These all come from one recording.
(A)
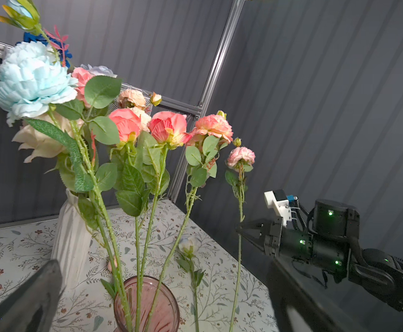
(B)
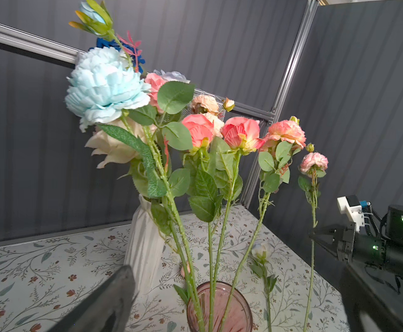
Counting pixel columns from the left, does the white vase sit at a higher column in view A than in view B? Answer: no
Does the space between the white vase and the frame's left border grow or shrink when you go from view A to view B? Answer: grow
